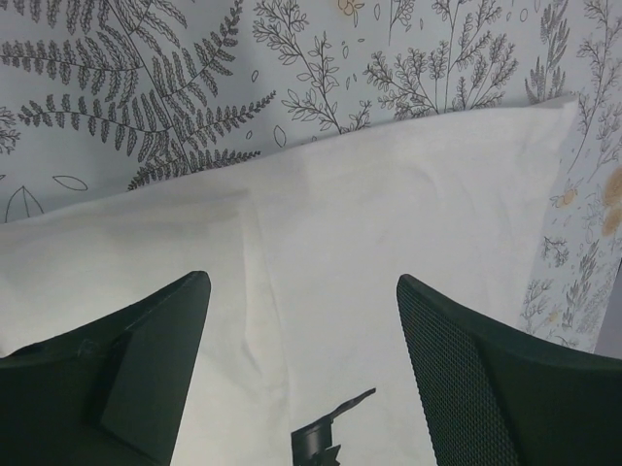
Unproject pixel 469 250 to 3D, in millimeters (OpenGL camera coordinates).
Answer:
(122, -11, -277)

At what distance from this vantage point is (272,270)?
21.2 centimetres

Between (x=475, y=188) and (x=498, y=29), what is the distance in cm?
9.4

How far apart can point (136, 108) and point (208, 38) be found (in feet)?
0.13

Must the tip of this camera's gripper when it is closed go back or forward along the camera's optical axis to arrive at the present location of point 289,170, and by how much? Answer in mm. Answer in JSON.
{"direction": "forward", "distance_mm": 42}

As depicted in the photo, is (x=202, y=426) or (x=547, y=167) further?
(x=547, y=167)

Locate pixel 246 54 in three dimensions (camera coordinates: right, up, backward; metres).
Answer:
(-0.024, 0.078, -0.162)

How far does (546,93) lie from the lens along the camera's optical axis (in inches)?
9.65

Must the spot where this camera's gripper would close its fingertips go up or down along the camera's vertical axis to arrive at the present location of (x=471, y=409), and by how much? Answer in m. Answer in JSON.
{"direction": "down", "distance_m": 0.020}

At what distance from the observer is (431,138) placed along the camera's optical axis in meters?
0.22

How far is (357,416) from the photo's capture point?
0.994ft

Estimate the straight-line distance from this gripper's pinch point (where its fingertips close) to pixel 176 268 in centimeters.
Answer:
7.2

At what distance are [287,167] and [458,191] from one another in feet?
0.40

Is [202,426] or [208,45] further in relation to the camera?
[202,426]

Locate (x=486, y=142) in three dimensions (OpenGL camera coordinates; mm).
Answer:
(112, 58, -232)

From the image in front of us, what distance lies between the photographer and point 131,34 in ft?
0.47

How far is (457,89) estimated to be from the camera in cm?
21.5

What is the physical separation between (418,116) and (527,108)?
7.9 cm

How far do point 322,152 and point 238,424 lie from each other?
0.18m

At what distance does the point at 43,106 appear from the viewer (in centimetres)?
14.0

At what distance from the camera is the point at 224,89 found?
164mm

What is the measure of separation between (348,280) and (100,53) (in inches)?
6.77

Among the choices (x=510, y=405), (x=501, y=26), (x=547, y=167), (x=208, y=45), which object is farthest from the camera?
(x=547, y=167)

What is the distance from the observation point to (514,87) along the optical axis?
23.2 centimetres

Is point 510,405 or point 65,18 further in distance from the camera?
point 65,18

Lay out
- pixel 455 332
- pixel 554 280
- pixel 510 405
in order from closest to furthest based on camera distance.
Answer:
pixel 510 405 < pixel 455 332 < pixel 554 280

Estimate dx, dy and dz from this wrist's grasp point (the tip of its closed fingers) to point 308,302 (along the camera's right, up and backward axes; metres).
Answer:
(0.005, -0.022, -0.084)
